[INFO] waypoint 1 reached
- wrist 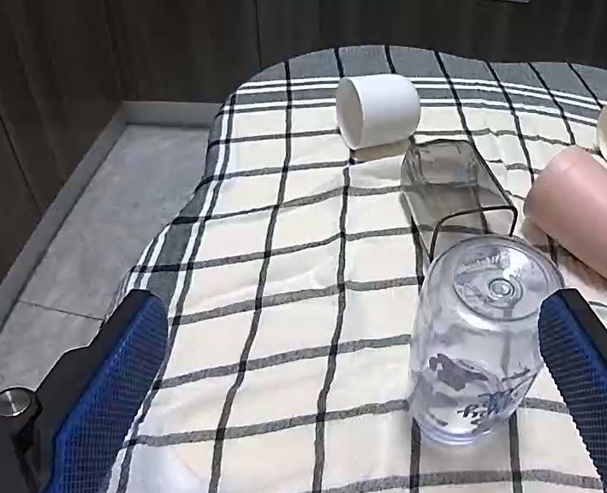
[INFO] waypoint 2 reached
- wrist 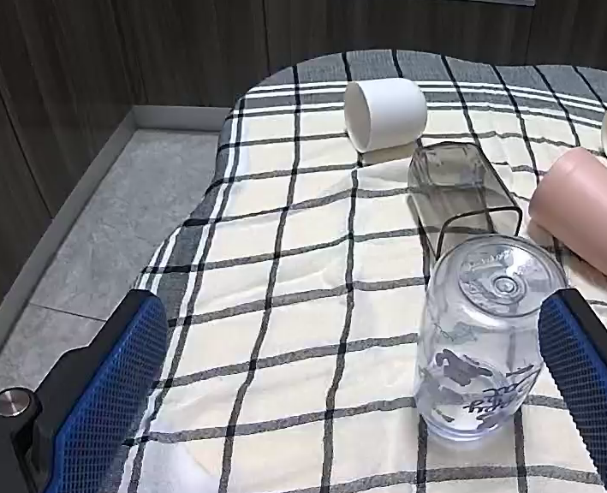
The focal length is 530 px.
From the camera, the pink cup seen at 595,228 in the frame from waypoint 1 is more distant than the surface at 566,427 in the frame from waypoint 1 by 0.06 m.
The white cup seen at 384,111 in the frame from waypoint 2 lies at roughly 0.46 m from the camera.
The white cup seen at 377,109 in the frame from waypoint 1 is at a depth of 0.45 m.
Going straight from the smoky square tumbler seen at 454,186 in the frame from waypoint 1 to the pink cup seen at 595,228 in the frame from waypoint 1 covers 0.11 m.
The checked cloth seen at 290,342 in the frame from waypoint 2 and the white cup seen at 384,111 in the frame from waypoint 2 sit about 0.23 m from each other.
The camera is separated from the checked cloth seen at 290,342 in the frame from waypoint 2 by 0.36 m.
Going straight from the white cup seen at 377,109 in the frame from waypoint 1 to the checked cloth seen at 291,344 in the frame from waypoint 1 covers 0.23 m.
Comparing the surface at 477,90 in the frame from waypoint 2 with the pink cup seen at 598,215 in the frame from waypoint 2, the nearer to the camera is the pink cup seen at 598,215 in the frame from waypoint 2.
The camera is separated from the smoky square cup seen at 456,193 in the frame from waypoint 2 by 0.38 m.
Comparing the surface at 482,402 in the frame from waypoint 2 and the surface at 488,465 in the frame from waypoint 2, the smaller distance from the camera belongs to the surface at 482,402 in the frame from waypoint 2.
